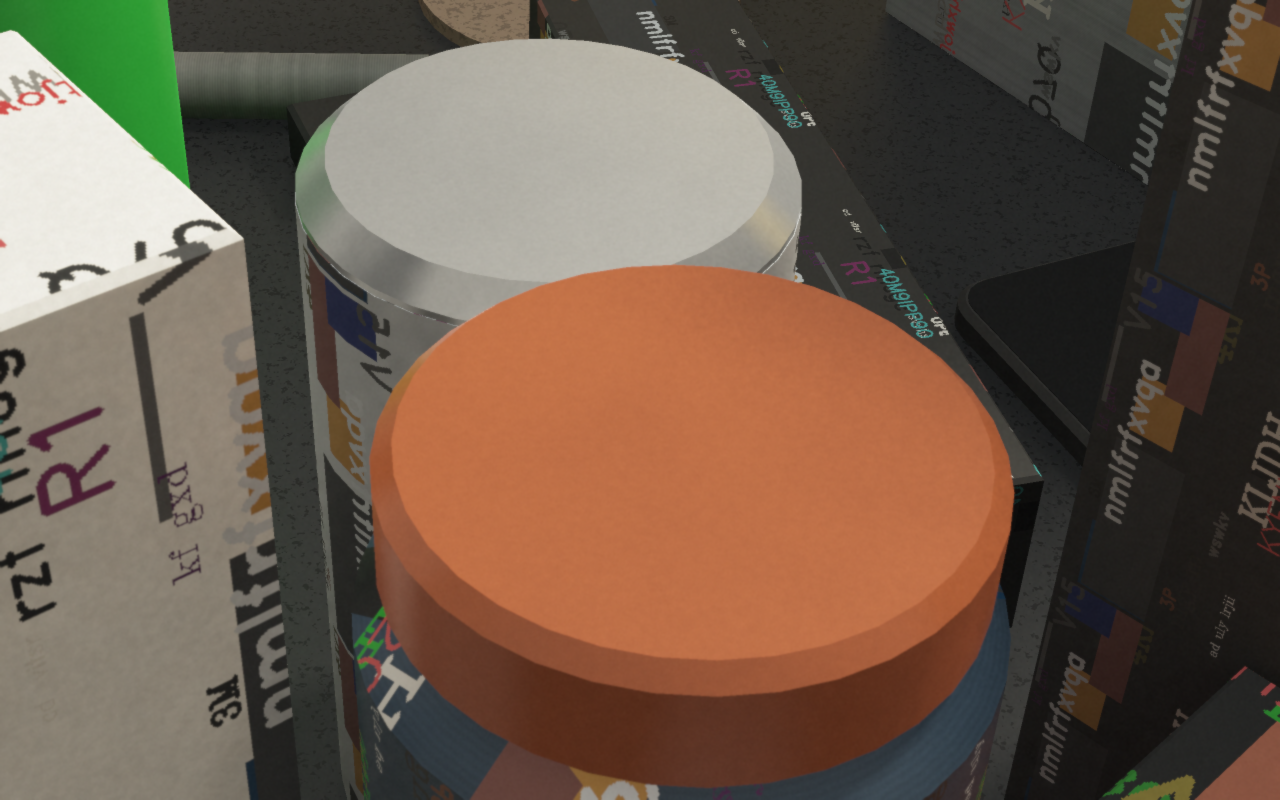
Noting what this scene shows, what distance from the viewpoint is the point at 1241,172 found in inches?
9.20

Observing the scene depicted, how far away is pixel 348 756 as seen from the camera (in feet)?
1.04

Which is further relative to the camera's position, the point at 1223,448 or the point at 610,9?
the point at 610,9

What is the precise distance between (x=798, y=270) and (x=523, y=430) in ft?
0.71

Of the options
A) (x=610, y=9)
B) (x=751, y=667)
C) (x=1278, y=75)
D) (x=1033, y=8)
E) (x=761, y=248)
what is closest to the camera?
(x=751, y=667)

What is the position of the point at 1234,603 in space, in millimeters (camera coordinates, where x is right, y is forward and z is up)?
(77, 264, -26)

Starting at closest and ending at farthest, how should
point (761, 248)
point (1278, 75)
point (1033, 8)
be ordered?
1. point (1278, 75)
2. point (761, 248)
3. point (1033, 8)

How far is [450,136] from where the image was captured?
265 mm

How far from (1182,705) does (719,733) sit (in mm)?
136

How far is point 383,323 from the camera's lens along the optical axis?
247 mm

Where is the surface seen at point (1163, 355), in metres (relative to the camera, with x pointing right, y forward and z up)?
(0.065, 0.254, 0.006)

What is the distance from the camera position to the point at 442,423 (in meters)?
0.18

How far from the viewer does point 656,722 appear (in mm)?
162

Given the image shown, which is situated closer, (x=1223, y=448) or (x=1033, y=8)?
(x=1223, y=448)

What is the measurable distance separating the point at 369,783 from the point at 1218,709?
0.389 ft

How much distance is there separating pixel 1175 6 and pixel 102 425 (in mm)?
362

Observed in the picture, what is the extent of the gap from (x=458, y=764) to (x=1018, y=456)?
19.4 cm

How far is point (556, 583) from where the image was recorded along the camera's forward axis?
0.17m

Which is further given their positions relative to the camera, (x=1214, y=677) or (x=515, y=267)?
(x=1214, y=677)

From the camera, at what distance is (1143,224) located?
247 millimetres

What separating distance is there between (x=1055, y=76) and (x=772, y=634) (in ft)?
1.19

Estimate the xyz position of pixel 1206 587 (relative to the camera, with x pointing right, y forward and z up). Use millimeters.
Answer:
(74, 266, -25)

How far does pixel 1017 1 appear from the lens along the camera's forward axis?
502mm
